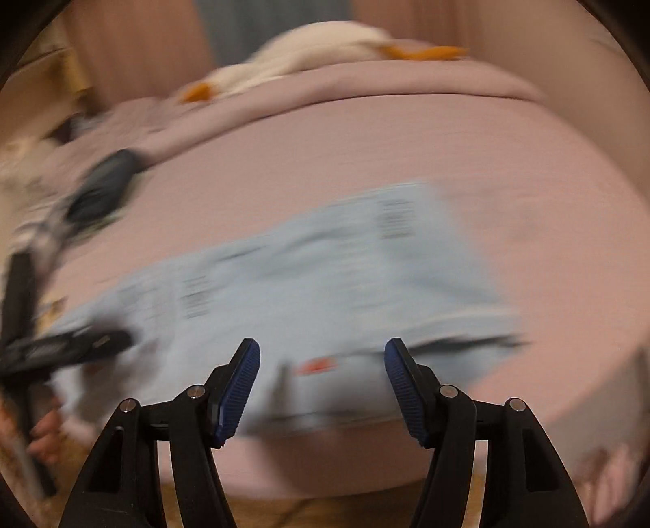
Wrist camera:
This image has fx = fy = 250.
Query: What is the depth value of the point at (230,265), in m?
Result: 0.243 m
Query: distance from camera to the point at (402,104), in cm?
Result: 43.2 cm
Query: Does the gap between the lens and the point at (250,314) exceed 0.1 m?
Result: yes
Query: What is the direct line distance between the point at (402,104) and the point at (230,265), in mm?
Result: 491 mm
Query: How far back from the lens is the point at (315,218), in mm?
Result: 257 mm
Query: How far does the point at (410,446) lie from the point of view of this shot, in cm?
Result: 12.3 cm
